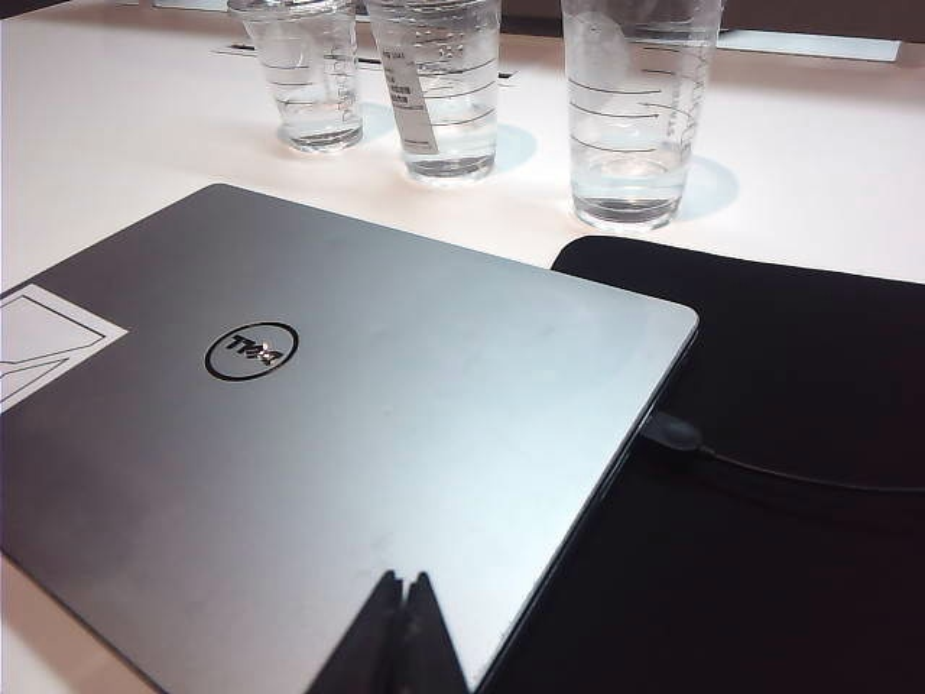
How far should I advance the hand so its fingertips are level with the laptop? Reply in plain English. Estimated 14.6 centimeters.
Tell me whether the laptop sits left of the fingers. yes
